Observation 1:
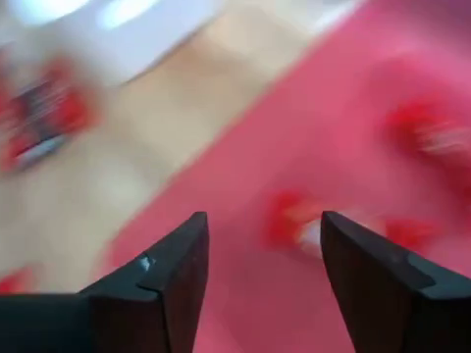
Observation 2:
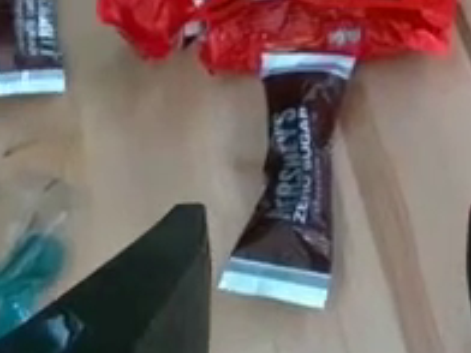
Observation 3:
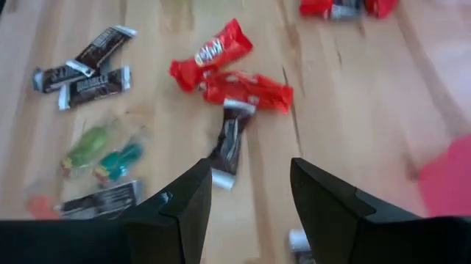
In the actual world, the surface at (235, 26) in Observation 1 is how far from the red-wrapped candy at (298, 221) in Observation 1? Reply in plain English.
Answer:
The actual distance between the surface at (235, 26) in Observation 1 and the red-wrapped candy at (298, 221) in Observation 1 is close to 0.185 metres.
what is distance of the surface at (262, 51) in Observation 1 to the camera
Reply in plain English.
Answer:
The surface at (262, 51) in Observation 1 appears at a camera distance of 0.264 metres.
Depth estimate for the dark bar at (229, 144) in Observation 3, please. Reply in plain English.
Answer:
The camera sees the dark bar at (229, 144) in Observation 3 at a depth of 0.204 metres.
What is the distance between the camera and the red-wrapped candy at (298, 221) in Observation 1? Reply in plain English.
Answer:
The distance between the lens and the red-wrapped candy at (298, 221) in Observation 1 is 0.201 metres.
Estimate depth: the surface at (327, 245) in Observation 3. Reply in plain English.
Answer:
The surface at (327, 245) in Observation 3 appears at a camera distance of 0.075 metres.
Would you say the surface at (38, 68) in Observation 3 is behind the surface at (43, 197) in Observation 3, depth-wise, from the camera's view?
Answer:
Yes.
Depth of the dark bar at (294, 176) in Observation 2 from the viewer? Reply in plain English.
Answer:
Looking through the camera, the dark bar at (294, 176) in Observation 2 is about 0.226 metres away.
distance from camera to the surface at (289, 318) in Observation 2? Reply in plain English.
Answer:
The distance between the lens and the surface at (289, 318) in Observation 2 is 0.227 metres.
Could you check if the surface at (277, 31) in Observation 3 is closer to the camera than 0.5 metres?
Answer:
Yes.
